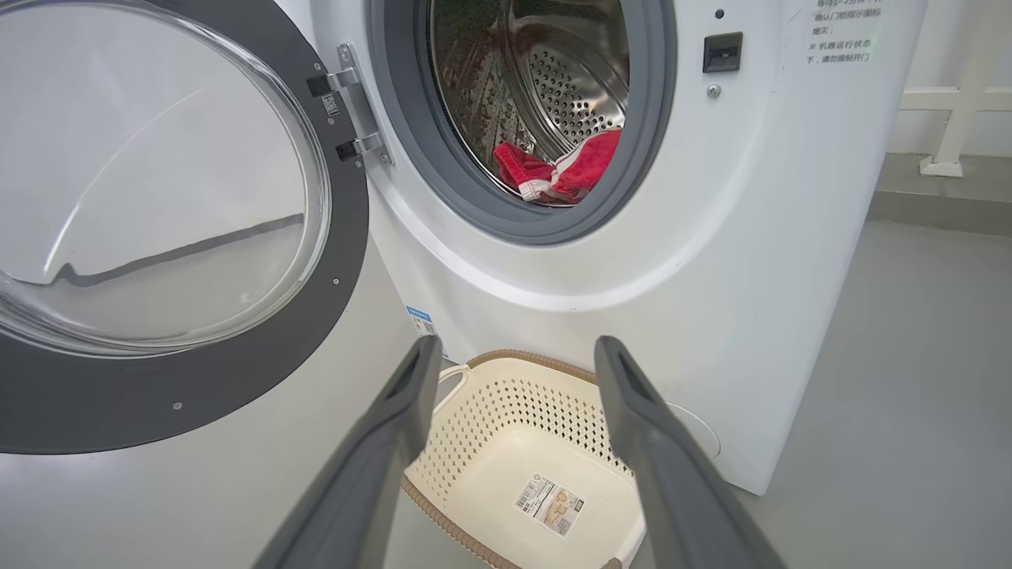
**Does the printed notice at pixel 549,503 surpass 4 inches in width?
(A) No
(B) Yes**
A

**Can you estimate how long the printed notice at pixel 549,503 is?
(A) 9.6 inches
(B) 5.4 inches
(C) 3.1 inches
(D) 1.7 inches**
C

**What's the depth of the white railing at pixel 929,101 in this frame?
(A) 30.8 inches
(B) 16.1 inches**
A

